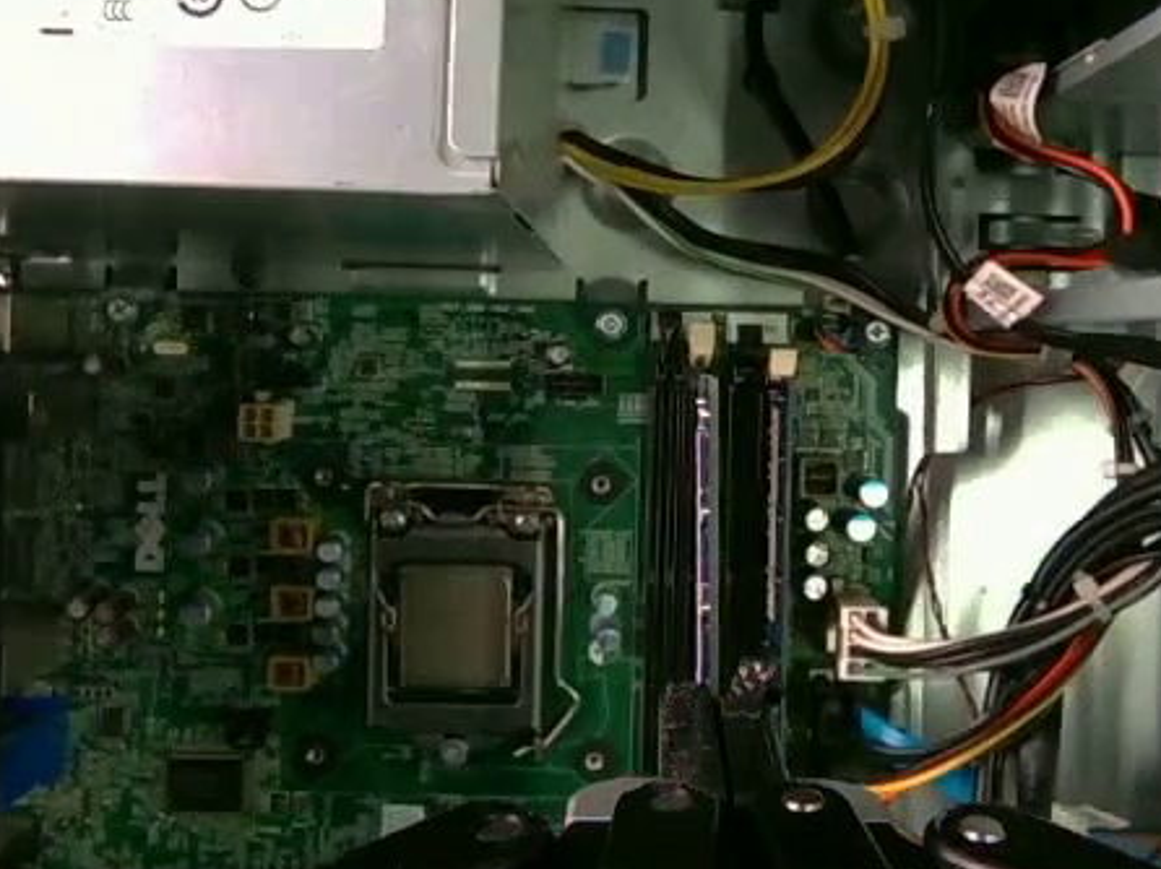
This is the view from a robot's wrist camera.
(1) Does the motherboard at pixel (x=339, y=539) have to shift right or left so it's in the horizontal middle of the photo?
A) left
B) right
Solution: B)
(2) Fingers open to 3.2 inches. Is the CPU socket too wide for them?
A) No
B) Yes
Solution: A)
